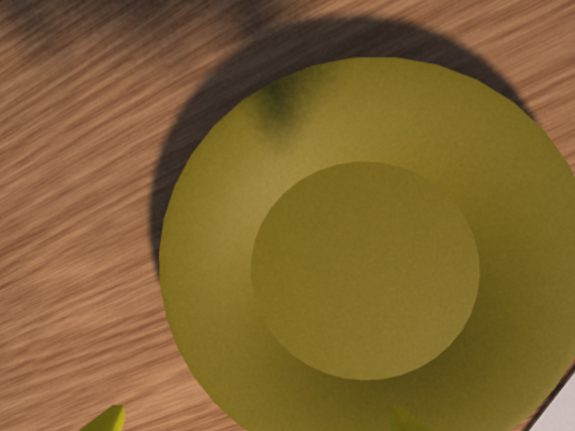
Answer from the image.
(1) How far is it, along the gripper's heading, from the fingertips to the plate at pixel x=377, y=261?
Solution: approx. 7.5 cm
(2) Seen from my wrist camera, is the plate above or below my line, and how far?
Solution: up 1.0 cm
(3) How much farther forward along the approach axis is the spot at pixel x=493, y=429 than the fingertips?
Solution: approx. 4.7 cm
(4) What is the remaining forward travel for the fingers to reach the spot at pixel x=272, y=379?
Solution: approx. 7.0 cm
